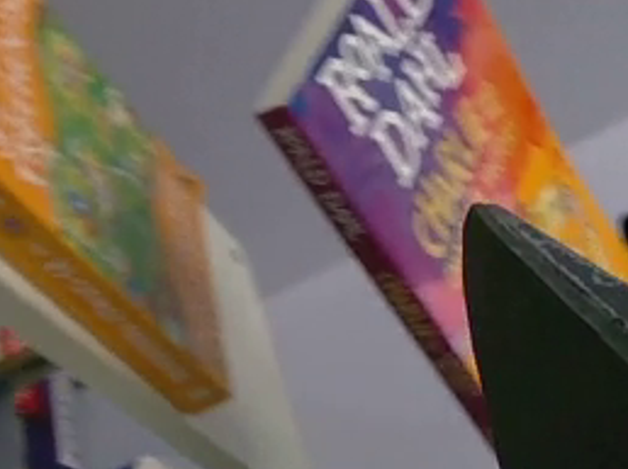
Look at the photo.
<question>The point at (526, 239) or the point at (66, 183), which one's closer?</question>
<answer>point at (526, 239)</answer>
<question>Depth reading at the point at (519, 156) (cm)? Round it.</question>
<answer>38</answer>
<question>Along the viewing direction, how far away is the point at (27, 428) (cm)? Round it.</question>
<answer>98</answer>
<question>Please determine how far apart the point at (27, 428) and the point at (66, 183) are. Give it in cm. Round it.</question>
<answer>69</answer>
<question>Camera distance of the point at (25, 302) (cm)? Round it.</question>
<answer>33</answer>
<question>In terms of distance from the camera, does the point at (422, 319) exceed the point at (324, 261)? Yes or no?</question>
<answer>No.</answer>
